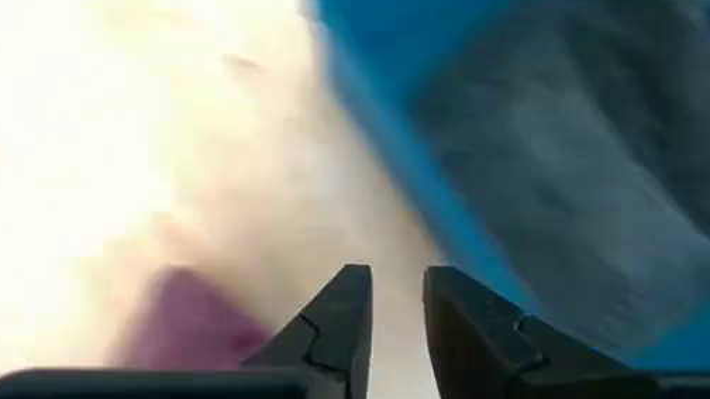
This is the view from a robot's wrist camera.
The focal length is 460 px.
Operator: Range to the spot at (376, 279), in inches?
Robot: 7.5 inches.
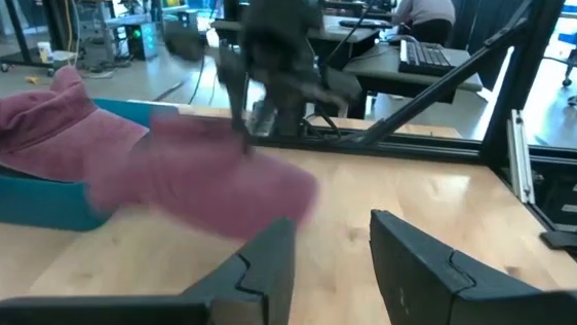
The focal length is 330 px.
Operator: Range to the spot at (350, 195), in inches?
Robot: 18.5 inches.
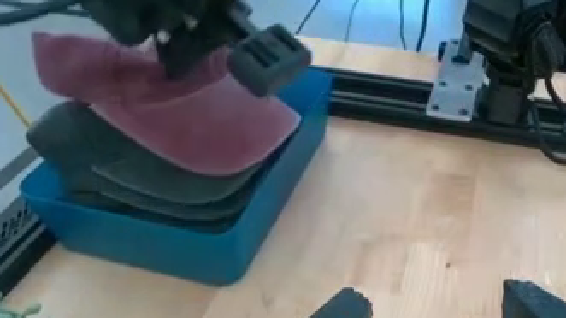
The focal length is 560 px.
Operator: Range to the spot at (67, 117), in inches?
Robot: 17.4 inches.
